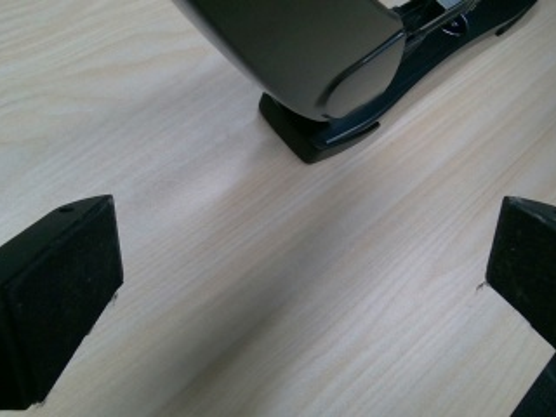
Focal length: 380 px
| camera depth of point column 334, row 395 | 16 cm |
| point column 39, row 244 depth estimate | 7 cm |
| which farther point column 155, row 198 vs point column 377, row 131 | point column 377, row 131 |
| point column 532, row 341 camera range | 19 cm |
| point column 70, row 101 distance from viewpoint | 18 cm |
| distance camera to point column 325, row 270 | 18 cm |
